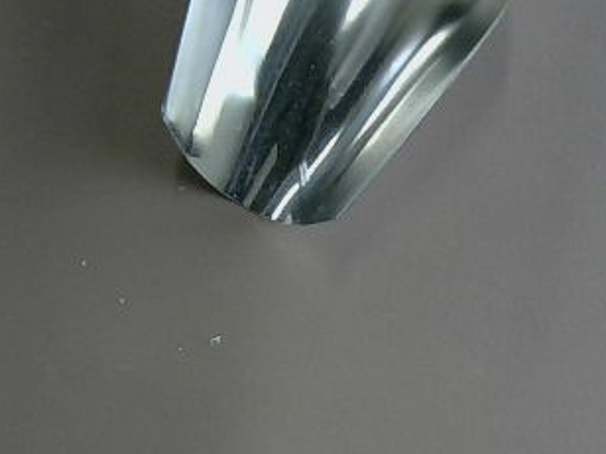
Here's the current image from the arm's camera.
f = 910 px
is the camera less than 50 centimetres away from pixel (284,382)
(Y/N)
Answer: Y
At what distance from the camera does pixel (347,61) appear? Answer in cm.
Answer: Roughly 30.1 centimetres
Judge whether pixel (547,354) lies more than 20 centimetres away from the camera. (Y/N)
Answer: Y
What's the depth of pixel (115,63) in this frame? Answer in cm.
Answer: Roughly 33.1 centimetres
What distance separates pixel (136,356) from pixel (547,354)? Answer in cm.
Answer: Roughly 14.4 centimetres
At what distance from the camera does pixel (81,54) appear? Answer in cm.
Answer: Roughly 33.2 centimetres
